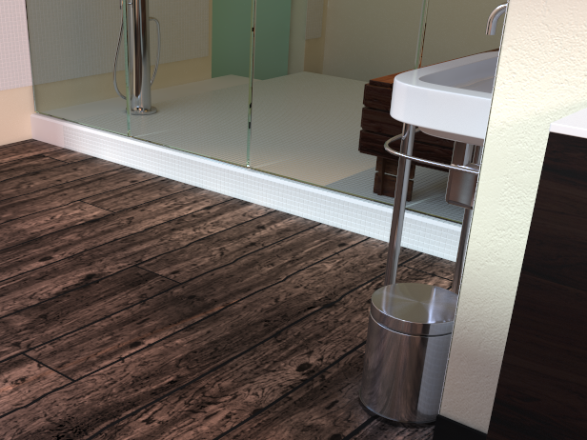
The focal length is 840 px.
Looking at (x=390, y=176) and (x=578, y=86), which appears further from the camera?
(x=390, y=176)

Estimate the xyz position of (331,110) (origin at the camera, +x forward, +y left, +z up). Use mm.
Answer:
(3039, -132, 387)

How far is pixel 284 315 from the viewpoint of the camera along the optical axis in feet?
8.02

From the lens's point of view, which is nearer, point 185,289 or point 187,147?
point 185,289

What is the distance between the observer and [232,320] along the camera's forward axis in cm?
240

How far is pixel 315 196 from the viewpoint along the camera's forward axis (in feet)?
10.4

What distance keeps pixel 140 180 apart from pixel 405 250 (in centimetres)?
123

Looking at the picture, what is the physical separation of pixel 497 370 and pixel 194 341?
0.88m

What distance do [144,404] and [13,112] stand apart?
8.02 ft

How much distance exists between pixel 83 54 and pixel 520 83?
8.73ft

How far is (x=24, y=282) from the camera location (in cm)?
257

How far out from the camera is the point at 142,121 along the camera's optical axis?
3.65 metres

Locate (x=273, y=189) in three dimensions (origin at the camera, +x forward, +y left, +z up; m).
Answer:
(3.27, 0.08, 0.12)

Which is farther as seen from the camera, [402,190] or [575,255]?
[402,190]

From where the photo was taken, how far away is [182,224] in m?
3.10

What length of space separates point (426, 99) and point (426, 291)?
455 mm

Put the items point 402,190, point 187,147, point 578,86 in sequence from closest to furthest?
point 578,86 → point 402,190 → point 187,147

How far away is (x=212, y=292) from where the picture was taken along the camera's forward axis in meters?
2.56

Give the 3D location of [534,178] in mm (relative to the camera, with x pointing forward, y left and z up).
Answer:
(1537, -427, 73)

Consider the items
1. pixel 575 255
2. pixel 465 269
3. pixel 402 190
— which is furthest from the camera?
pixel 402 190

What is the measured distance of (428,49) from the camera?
2749 mm

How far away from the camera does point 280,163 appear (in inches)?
128

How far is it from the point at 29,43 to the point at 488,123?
2.96m
